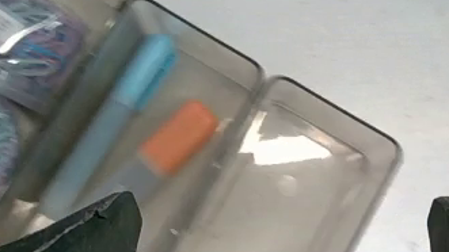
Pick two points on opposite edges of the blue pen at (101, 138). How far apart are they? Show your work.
Actual size ≈ 12.3 cm
Edges: (48, 218), (169, 38)
Size in the image = √((169 − 48)² + (218 − 38)²) = 217 px
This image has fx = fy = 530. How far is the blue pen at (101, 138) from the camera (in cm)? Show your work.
Distance from the camera = focal length × actual size ÷ size in the image = 530 × 12.3 ÷ 217 = 30.0 cm
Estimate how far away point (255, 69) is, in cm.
27.0
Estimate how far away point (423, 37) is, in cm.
34.2
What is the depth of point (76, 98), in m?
0.280
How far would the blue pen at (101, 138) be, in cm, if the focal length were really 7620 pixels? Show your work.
Distance from the camera = focal length × actual size ÷ size in the image = 7620 × 12.3 ÷ 217 = 431.9 cm
